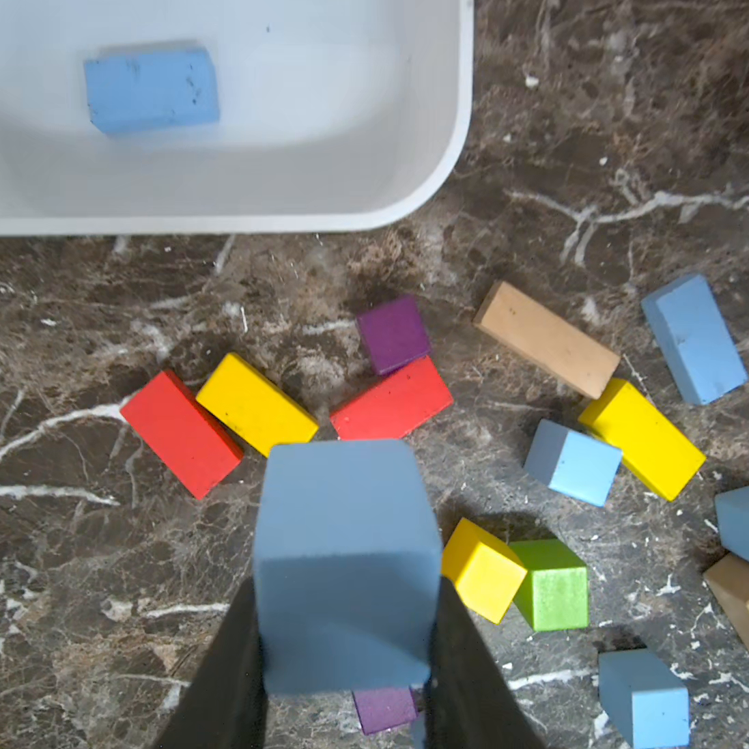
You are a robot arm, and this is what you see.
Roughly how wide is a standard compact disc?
A standard compact disc is about 12 centimetres across.
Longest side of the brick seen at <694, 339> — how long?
2.5 in.
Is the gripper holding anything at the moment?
Yes, it is holding a blue block between its dark fingers.
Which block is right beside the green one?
A yellow block is right beside the green one, on its left.
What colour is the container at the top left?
The container is white.
